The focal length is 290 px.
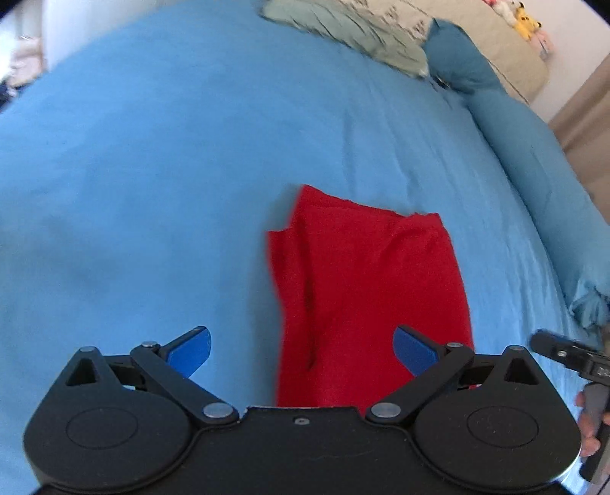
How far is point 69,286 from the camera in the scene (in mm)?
170

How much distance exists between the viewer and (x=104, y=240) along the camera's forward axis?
0.20 meters

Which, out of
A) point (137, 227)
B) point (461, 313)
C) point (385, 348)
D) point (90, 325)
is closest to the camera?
point (90, 325)

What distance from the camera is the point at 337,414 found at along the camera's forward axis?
2.38 inches

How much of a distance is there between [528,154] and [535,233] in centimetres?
27.2

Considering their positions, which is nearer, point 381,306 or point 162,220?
point 162,220

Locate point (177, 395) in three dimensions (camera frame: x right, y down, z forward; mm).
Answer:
(-34, 36, 65)

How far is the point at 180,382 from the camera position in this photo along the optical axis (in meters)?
0.07

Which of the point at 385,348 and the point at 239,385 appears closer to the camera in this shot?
the point at 239,385

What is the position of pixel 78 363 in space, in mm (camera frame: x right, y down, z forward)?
(-77, 34, 70)

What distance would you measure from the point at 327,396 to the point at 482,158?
76.3 cm

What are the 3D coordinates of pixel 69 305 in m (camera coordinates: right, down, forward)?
(-0.182, 0.032, 0.164)

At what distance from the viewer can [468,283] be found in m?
0.35

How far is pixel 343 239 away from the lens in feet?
0.97

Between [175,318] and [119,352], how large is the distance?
2.10 inches

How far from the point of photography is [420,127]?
56.2 cm

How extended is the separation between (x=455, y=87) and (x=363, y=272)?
123.5 centimetres

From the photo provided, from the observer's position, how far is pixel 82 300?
171 mm

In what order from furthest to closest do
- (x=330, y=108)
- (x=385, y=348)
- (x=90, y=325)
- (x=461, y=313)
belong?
1. (x=330, y=108)
2. (x=461, y=313)
3. (x=385, y=348)
4. (x=90, y=325)

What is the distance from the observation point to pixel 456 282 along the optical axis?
335mm

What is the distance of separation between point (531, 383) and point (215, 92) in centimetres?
45.7

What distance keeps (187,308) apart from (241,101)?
31.5 centimetres
